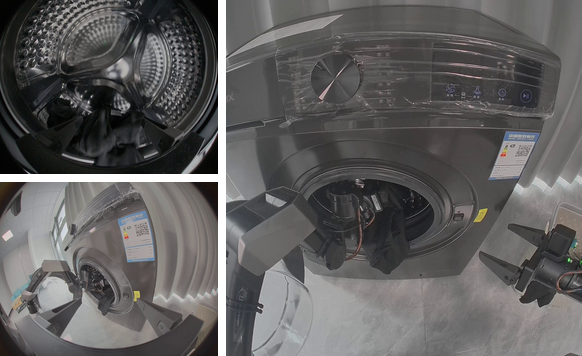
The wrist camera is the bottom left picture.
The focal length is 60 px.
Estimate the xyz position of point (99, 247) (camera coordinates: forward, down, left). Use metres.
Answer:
(0.180, -0.070, 0.030)

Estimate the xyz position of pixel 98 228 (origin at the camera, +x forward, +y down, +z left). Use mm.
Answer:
(152, -119, 32)

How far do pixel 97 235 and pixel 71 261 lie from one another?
32.8 cm

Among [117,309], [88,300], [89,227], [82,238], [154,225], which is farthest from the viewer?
[88,300]

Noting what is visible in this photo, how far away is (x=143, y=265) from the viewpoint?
0.419ft

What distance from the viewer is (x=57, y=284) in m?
0.324

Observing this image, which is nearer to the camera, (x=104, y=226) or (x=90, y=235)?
(x=104, y=226)

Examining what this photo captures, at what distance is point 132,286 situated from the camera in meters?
0.172

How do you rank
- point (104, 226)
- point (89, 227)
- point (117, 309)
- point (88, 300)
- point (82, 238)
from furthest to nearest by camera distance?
point (88, 300) → point (117, 309) → point (82, 238) → point (89, 227) → point (104, 226)

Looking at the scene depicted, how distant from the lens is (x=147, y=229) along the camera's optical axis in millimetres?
91

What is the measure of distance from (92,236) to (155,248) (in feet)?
0.605

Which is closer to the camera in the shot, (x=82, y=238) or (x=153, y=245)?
(x=153, y=245)

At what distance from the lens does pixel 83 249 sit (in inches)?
9.62

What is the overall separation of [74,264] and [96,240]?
0.291m

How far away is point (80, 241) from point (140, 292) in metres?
0.301

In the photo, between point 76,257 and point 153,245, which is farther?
point 76,257

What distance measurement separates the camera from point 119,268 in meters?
0.176

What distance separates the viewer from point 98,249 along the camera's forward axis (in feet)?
0.615

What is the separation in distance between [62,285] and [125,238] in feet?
1.561

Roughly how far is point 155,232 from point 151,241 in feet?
0.071

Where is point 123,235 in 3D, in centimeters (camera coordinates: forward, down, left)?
(12.5, -7.8, -3.4)

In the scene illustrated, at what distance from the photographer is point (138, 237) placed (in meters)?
0.109

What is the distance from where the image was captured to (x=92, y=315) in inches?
22.27
